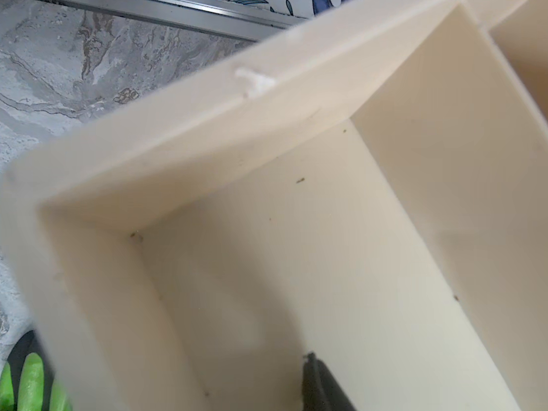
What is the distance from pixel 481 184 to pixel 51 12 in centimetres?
41.2

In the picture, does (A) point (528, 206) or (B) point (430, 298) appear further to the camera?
(B) point (430, 298)

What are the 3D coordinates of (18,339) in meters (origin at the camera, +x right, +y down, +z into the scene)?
(-0.226, 0.111, 0.276)

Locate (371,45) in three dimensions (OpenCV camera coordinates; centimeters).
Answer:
(2.0, -3.2, 7.1)

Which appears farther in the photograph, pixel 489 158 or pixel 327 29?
pixel 489 158

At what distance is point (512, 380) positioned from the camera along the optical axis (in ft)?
0.43

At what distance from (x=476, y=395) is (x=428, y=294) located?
1.51 inches

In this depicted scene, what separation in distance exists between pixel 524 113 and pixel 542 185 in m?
0.02

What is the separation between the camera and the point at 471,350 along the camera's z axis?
132 mm

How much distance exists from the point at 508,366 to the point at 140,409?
0.13m

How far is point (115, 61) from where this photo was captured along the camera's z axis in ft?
1.08

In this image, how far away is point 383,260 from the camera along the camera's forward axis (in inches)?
5.02

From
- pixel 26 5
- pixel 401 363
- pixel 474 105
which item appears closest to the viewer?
pixel 474 105

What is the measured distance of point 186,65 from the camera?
13.61 inches

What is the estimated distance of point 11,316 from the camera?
0.28 meters

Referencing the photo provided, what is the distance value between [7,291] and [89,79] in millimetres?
205

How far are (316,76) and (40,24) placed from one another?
1.268 feet

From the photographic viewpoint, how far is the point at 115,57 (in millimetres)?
330

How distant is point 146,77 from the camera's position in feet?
1.10

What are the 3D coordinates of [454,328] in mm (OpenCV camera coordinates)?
(66, 42, 131)

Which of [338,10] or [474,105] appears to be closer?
[338,10]

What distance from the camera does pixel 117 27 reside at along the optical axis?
13.16 inches

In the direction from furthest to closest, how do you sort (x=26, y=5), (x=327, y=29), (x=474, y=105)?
(x=26, y=5)
(x=474, y=105)
(x=327, y=29)
